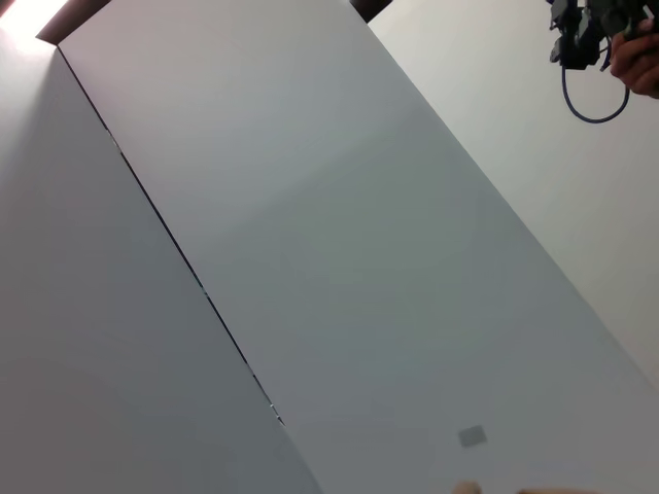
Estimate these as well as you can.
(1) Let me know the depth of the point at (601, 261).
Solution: 1.526 m
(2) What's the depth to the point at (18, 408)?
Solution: 0.534 m
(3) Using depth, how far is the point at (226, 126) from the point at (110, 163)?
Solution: 0.178 m
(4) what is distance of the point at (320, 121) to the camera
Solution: 0.895 m
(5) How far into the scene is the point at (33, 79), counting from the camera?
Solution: 0.911 m
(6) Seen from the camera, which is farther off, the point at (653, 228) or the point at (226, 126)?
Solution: the point at (653, 228)
